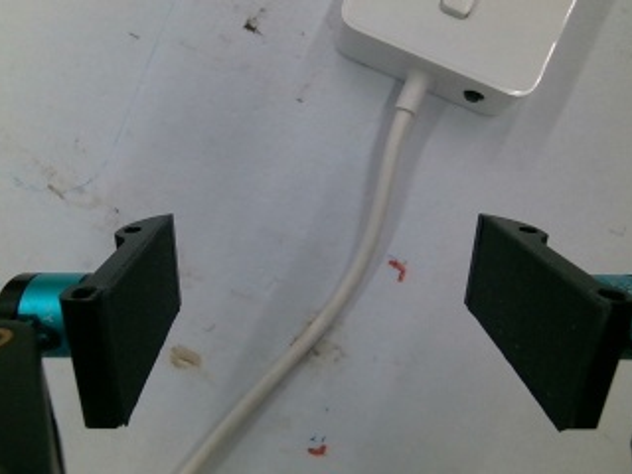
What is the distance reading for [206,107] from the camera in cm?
20.5

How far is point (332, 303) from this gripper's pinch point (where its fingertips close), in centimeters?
9.7

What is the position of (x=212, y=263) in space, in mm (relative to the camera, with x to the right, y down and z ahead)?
(-51, 13, 207)

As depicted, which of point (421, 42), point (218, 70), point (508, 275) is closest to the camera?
point (508, 275)

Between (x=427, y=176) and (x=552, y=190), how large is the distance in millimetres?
58

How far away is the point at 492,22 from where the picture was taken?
0.18 m

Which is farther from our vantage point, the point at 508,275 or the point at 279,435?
the point at 279,435

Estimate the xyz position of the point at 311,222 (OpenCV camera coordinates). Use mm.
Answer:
(-3, -7, 207)

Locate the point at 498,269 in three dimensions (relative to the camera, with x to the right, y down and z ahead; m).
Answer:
(0.043, 0.008, 0.105)

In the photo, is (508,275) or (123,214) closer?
(508,275)

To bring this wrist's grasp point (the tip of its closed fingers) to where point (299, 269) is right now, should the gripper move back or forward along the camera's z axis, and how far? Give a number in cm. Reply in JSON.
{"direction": "forward", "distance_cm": 9.6}

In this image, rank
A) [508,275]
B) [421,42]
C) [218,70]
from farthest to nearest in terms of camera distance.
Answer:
1. [218,70]
2. [421,42]
3. [508,275]

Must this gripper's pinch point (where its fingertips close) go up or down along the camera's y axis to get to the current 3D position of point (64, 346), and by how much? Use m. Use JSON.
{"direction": "down", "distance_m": 0.018}

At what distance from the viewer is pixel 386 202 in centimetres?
20.0

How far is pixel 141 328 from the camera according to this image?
0.09 metres

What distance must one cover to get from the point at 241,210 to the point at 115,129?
75 mm

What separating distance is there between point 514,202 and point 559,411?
5.63 inches

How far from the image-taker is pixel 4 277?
0.678 ft

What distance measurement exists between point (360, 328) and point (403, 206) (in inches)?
2.45

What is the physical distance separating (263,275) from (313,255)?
1.02 inches

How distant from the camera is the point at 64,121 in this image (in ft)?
0.67

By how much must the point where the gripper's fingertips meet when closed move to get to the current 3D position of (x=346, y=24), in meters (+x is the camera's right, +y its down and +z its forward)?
(0.010, -0.089, 0.064)

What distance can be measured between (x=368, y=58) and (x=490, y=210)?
0.298 feet

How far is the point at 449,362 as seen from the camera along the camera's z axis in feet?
0.69

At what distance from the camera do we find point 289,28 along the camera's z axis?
20.4 cm

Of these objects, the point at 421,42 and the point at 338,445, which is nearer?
the point at 421,42

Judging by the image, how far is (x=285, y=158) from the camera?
0.676 ft
